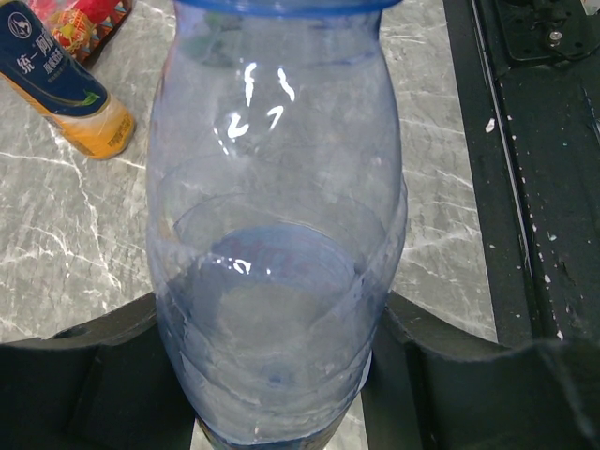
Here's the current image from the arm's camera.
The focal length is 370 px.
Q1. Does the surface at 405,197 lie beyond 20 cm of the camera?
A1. yes

